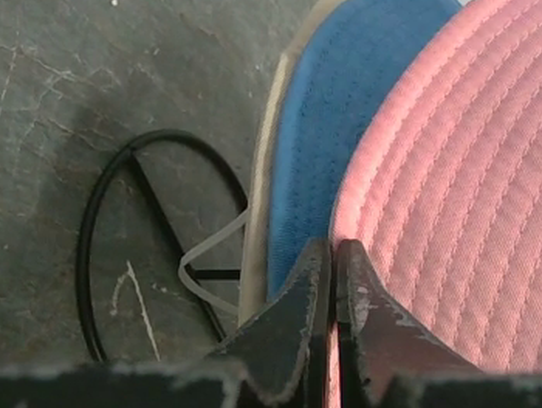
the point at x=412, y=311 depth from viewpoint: 14.5 cm
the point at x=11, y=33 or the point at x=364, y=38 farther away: The point at x=11, y=33
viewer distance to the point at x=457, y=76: 15.0 cm
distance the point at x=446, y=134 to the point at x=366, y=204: 2.9 cm
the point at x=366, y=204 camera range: 14.3 cm
